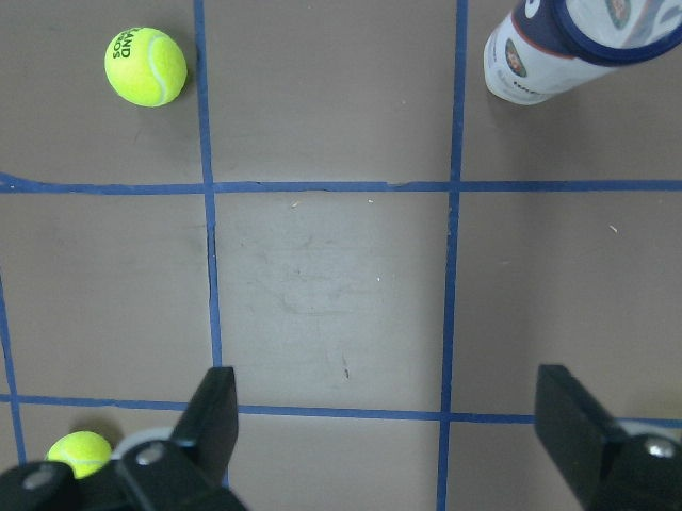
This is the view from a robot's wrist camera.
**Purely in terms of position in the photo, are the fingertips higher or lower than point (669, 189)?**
Lower.

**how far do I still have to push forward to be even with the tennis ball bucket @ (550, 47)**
14.0 cm.

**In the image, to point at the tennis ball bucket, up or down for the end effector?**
Up.

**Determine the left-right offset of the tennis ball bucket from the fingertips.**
9.4 cm right.

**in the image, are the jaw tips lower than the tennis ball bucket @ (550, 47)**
Yes.

